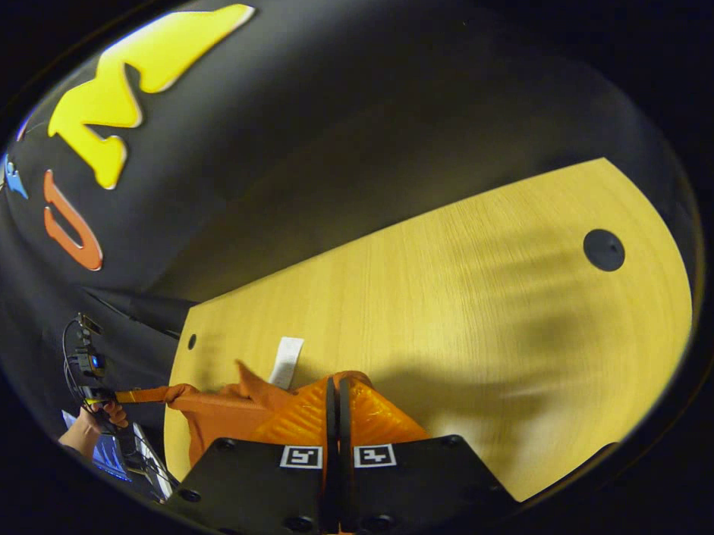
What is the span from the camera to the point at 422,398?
0.24 meters

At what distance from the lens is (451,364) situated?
24.8 cm

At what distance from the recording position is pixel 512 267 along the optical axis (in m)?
0.27

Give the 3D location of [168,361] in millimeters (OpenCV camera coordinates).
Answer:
(-803, 456, 740)

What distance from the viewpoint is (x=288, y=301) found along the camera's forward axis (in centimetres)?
45.4

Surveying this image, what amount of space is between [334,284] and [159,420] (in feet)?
4.40

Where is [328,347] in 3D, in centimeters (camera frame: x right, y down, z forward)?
(-4.1, 13.8, 35.1)

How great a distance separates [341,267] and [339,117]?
0.29 m

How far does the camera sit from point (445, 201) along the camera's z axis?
1.108ft

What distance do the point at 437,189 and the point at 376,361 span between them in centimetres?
27.6

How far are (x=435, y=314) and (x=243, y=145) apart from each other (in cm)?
31.0

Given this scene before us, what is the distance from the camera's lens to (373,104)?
16.7 centimetres

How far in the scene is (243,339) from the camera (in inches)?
18.65

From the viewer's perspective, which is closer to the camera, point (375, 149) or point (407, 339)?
point (375, 149)

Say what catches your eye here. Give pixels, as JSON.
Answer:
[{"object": "garment", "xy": [221, 416]}]

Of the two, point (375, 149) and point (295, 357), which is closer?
point (375, 149)

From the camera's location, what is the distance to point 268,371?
15.15 inches

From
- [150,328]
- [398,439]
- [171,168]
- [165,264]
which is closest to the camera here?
[398,439]
